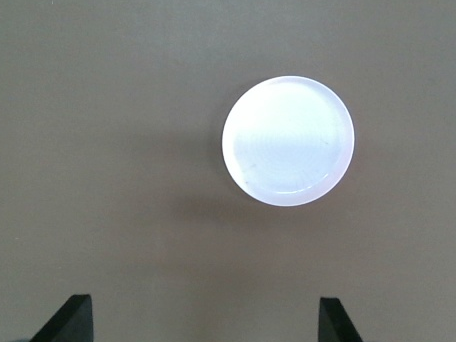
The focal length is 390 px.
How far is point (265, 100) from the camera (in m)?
0.54
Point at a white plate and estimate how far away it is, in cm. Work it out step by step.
Location: (288, 131)
Endpoints: (222, 141), (353, 141)
Apparent span = 353 - 222 = 131 px
True span ≈ 18.4 cm
Depth = focal length × true span / apparent span = 390 × 18.4 / 131 = 54.8 cm
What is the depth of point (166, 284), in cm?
60.9
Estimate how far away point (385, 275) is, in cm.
60.6
